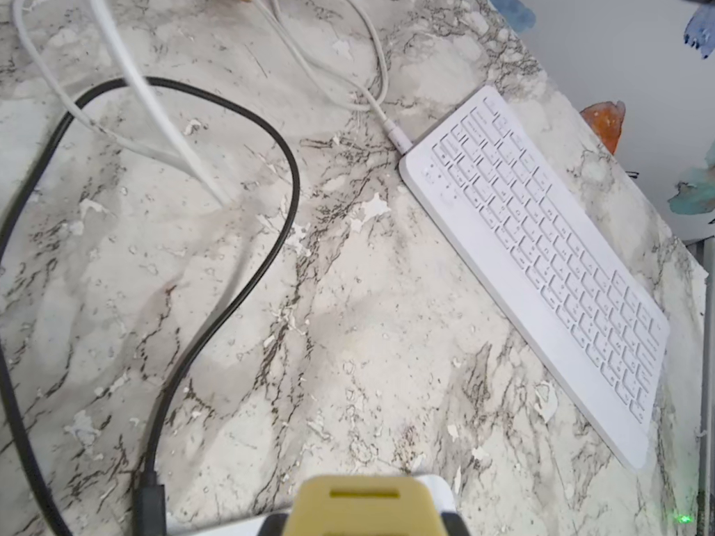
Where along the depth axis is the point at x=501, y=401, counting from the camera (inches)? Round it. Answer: 11 in.
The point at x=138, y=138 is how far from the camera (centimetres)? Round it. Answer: 21 cm.
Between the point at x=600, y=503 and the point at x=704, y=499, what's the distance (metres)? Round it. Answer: 0.13 m.
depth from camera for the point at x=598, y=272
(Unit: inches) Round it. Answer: 15 in.
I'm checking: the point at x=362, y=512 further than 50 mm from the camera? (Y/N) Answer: Y.
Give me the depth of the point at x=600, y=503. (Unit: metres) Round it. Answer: 0.29 m.
